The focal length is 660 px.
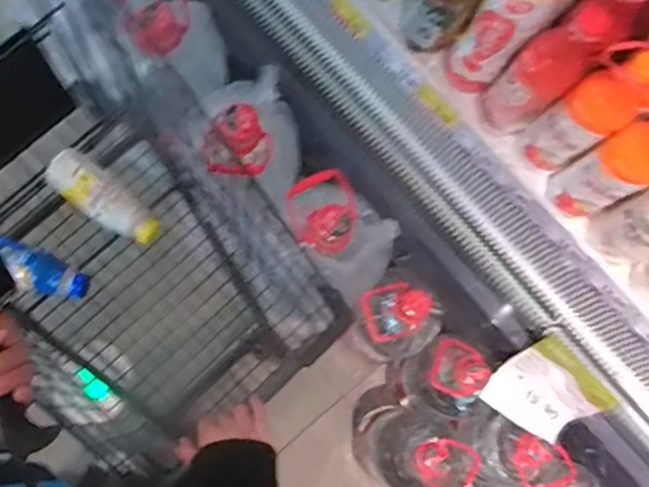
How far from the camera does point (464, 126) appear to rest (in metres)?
1.199

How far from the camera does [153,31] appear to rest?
1121 millimetres

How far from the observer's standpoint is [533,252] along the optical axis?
1.208 m

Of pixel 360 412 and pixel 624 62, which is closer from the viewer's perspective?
pixel 624 62

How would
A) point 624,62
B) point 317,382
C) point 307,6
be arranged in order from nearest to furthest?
point 624,62 → point 307,6 → point 317,382

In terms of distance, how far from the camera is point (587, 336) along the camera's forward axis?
1222mm

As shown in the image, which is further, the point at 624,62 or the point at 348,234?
the point at 348,234

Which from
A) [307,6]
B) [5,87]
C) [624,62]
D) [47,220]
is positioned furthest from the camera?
[307,6]

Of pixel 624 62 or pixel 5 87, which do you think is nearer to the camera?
pixel 5 87

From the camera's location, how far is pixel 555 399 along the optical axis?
3.800ft

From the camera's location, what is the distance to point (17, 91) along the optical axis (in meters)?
0.888

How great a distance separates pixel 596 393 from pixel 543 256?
0.240 metres

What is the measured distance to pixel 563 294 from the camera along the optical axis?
1189 millimetres

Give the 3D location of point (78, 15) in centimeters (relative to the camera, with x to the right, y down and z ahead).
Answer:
(-34.7, -31.8, 90.4)

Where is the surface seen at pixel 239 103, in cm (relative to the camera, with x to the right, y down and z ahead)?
(-14.8, -23.6, 111.9)

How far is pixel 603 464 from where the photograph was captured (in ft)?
4.563

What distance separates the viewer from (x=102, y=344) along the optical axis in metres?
0.998

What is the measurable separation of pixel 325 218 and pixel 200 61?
37.4 cm

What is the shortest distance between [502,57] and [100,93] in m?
0.625

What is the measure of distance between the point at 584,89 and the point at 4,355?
866 millimetres

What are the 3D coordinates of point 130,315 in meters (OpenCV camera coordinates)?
(-0.309, 0.115, 1.014)

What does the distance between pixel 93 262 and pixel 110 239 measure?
0.153 feet

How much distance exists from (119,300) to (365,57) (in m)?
0.616
